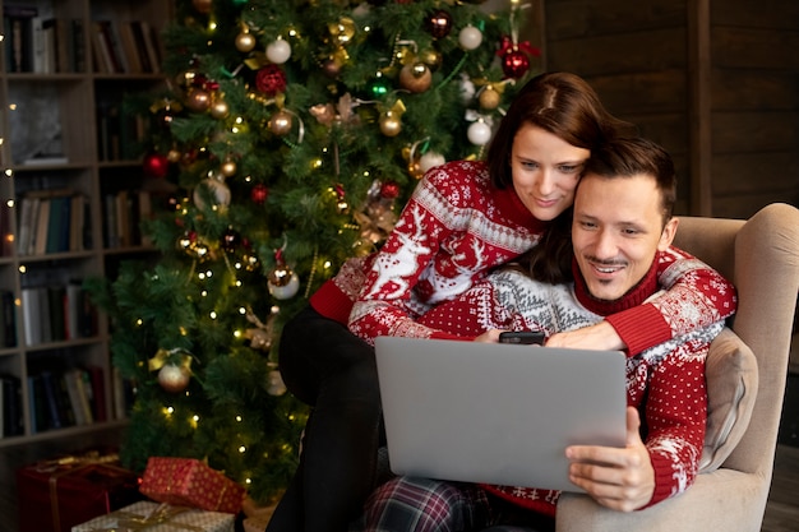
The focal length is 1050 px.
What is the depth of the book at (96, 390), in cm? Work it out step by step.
Edges: (94, 366), (101, 421)
Real size ≈ 23.1 cm
Apparent size = √((101 − 94)² + (421 − 366)²) = 55 px
Distance from the camera = focal length × real size / apparent size = 1050 × 23.1 / 55 = 441.0 cm
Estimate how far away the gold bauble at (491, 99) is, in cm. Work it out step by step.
Edges: (489, 85), (489, 110)
Real size ≈ 6.7 cm
Apparent size = 110 − 85 = 25 px
Distance from the camera = focal length × real size / apparent size = 1050 × 6.7 / 25 = 281.4 cm
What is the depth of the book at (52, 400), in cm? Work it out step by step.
Edges: (46, 371), (58, 428)
Real size ≈ 23.3 cm
Apparent size = √((58 − 46)² + (428 − 371)²) = 58 px
Distance from the camera = focal length × real size / apparent size = 1050 × 23.3 / 58 = 421.8 cm
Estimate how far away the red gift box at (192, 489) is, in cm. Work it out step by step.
Edges: (142, 474), (245, 495)
Real size ≈ 28.4 cm
Apparent size = √((245 − 142)² + (495 − 474)²) = 105 px
Distance from the camera = focal length × real size / apparent size = 1050 × 28.4 / 105 = 284.0 cm
